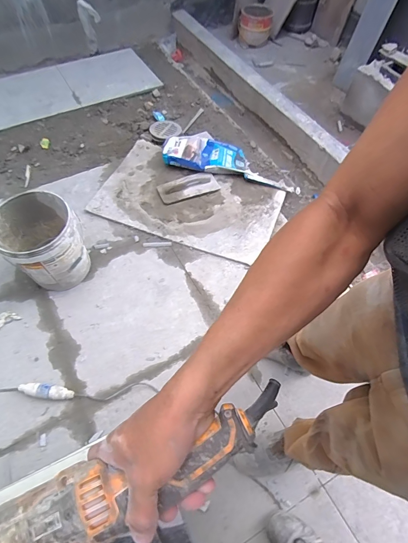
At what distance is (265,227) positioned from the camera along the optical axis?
1539mm

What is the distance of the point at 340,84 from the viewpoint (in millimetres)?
2384

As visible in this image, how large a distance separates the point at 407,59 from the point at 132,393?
2.58m

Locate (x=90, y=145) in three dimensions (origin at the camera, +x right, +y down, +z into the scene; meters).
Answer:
(-0.652, -0.719, 1.818)

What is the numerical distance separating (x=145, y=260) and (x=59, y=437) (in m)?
0.76

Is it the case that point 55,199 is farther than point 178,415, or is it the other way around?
point 55,199

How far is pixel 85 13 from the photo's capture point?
2.10 metres

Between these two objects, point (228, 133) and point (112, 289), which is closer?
point (112, 289)

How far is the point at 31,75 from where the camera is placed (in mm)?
2117

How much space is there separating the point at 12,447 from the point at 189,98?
2.14 m

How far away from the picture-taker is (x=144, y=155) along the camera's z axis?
1.76 m

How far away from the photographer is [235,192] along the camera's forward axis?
1650mm

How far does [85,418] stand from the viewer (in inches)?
41.01

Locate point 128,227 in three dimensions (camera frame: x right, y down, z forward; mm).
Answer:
(-362, -207, 1506)

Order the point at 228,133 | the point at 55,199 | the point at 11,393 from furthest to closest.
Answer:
1. the point at 228,133
2. the point at 55,199
3. the point at 11,393

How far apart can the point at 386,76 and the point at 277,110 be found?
2.309 feet

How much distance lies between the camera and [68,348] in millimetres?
1171

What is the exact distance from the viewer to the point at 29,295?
1.28 m

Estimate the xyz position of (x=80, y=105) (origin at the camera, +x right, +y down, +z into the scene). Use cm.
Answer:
(-78.4, -105.2, 201.6)

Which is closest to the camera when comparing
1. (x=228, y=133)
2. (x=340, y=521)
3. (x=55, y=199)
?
(x=340, y=521)

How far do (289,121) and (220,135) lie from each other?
18.65 inches

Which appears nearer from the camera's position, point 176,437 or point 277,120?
point 176,437

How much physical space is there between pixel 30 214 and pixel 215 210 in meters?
0.82
